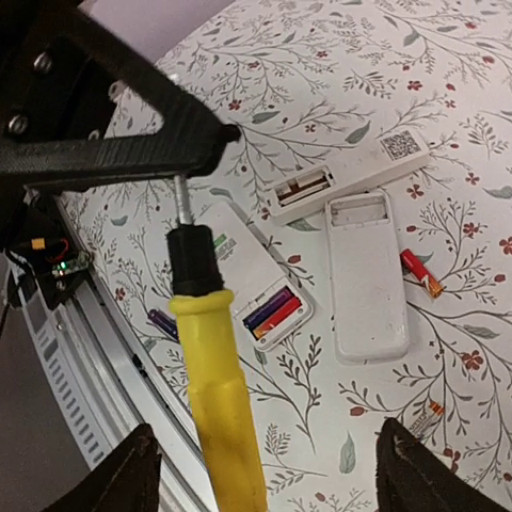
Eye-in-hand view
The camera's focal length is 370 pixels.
(1) If a tag for the gripper must sit beside it facing away from the red battery at column 411, row 261, should it go on the gripper's right or left side?
Solution: left
(2) If a detector's box for the red battery at column 411, row 261 landed squarely on the yellow-handled screwdriver at column 200, row 304, is the box displaced to the right or left of where it belongs?
Solution: left
